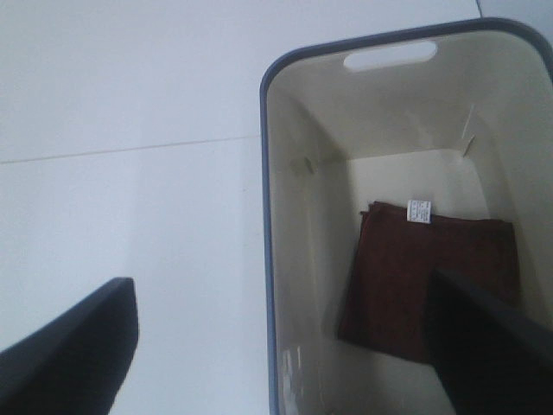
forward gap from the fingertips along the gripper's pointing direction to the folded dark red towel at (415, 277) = 322mm
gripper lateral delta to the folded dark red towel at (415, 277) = 164mm to the right
